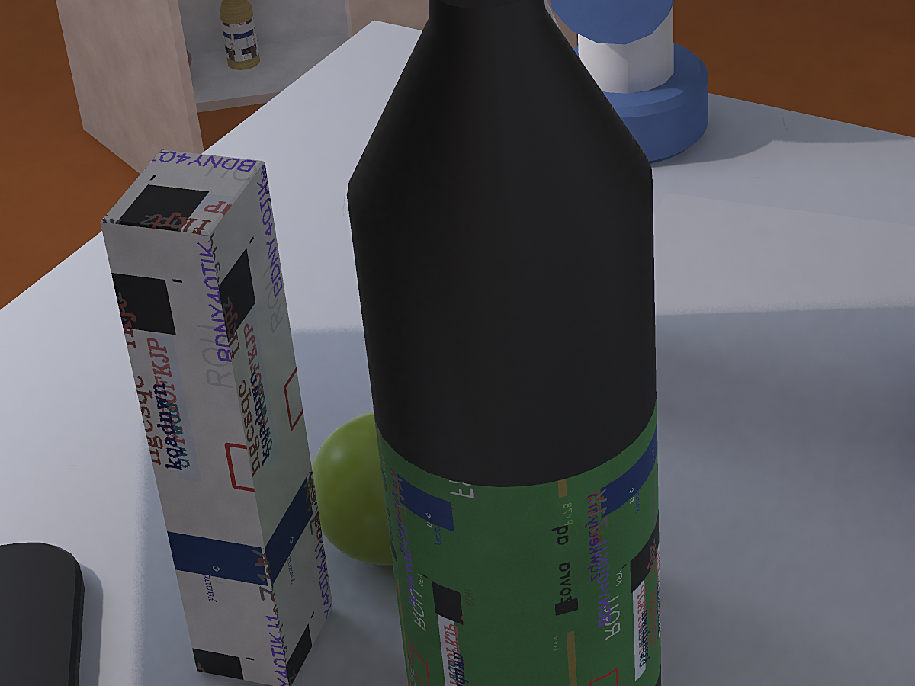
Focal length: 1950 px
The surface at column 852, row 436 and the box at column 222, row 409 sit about 0.30 m from each other.
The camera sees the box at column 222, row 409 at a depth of 0.65 m.
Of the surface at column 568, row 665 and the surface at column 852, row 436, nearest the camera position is the surface at column 568, row 665.
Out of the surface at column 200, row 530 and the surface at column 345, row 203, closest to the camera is the surface at column 200, row 530.
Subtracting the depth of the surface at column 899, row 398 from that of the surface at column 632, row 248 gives -0.29 m.
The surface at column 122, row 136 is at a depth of 2.75 m.
